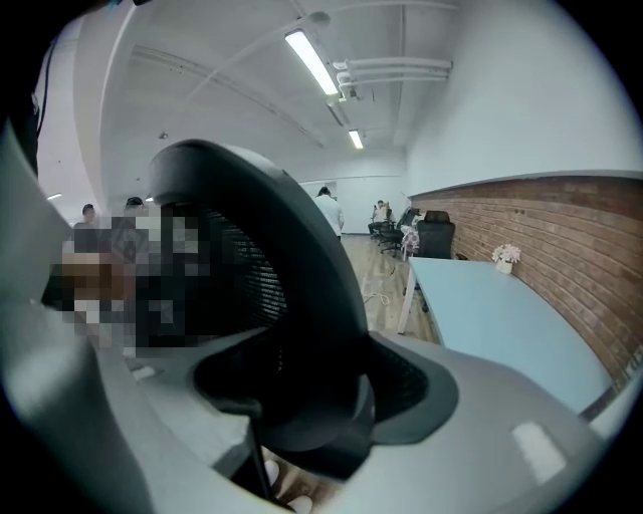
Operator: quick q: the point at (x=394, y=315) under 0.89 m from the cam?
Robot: No.
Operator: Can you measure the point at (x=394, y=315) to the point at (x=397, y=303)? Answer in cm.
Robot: 25.3 cm
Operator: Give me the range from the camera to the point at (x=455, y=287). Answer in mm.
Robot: Roughly 679 mm.
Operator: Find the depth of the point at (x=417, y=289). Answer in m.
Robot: Roughly 2.053 m.
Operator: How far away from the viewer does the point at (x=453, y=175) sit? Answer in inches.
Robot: The point at (x=453, y=175) sits about 56.3 in away.
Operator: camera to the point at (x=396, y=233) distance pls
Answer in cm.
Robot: The camera is 352.2 cm from the point at (x=396, y=233).
